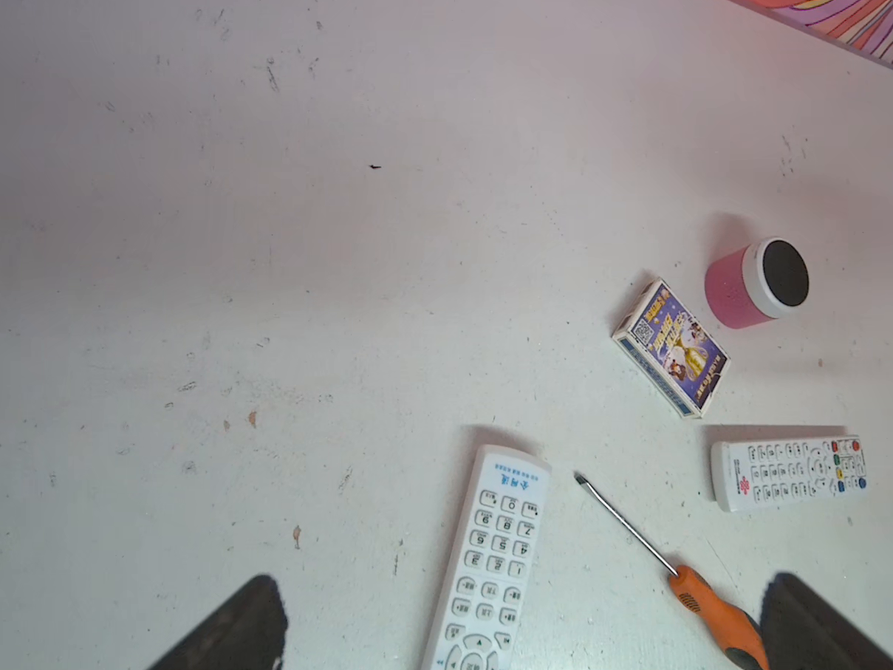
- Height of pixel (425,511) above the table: 0.0 cm
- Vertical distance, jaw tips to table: 21.4 cm
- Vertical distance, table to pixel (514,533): 2.2 cm
